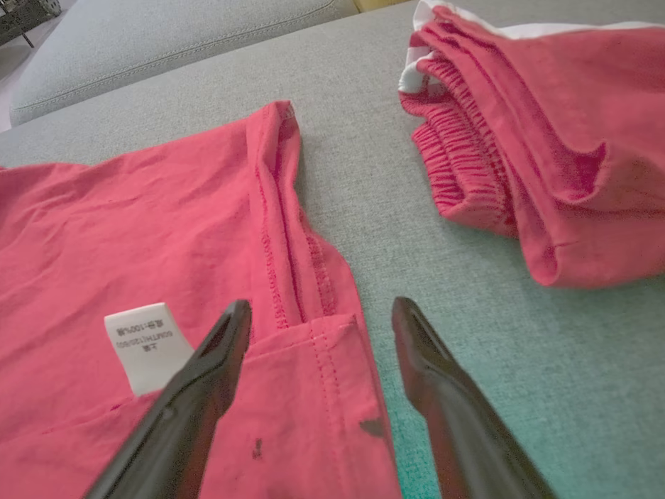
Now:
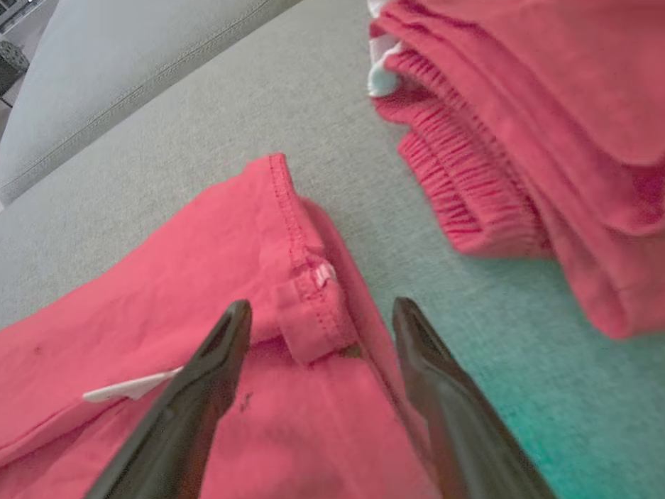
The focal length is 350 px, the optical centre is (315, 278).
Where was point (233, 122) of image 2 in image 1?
[272, 92]
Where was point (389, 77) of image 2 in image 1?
[417, 78]
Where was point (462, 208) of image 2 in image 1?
[452, 185]
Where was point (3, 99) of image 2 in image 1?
[26, 35]
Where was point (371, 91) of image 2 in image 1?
[400, 87]
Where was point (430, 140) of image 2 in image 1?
[439, 130]
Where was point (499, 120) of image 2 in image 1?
[495, 117]
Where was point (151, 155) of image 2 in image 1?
[189, 103]
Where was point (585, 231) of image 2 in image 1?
[539, 201]
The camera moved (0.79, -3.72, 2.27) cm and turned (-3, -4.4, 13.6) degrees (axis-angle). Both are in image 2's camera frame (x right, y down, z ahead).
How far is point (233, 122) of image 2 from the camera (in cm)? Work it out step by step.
Match in image 1: (272, 92)
Lens distortion: small
Corrected for the turn = (272, 92) rotated by (3, 4.4, -13.6) degrees = (253, 83)
Shift in y = 83 - 122 = -39 px
Pixels from centre = 83 - 278 = -195 px
Depth = (focal length · move down - pixels from centre · move ahead) / shift = (350 · (-3.72) - (-195) · 2.27) / (-39) = (-1302 - (-442.65)) / (-39) = -859.35 / (-39) = 22.0 cm
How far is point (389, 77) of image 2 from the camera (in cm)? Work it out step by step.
Match in image 1: (417, 78)
Lens distortion: small
Corrected for the turn = (417, 78) rotated by (3, 4.4, -13.6) degrees = (395, 26)
Shift in y = 26 - 77 = -51 px
Pixels from centre = 26 - 278 = -252 px
Depth = (focal length · move down - pixels from centre · move ahead) / shift = (350 · (-3.72) - (-252) · 2.27) / (-51) = (-1302 - (-572.04)) / (-51) = -729.96 / (-51) = 14.3 cm
